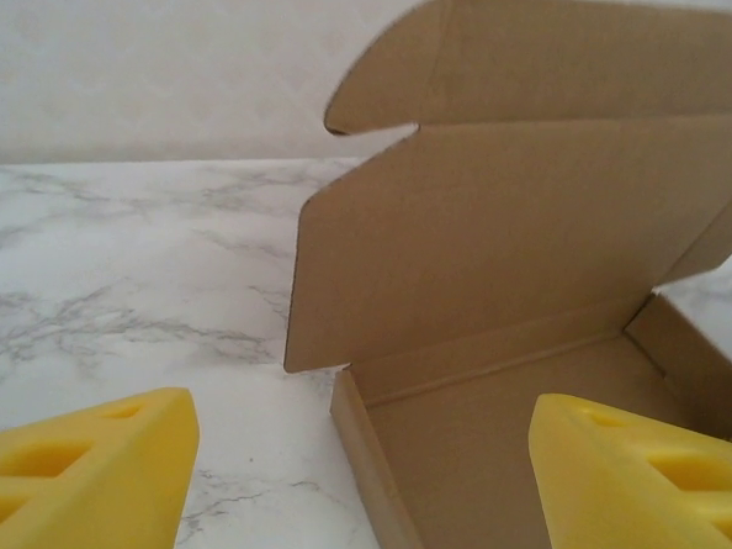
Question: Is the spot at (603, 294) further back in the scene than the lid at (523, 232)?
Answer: yep

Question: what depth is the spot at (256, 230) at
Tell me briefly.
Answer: About 17.2 inches from the camera.

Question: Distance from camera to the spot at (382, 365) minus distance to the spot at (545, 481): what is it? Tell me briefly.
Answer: The gap is 8.2 inches.

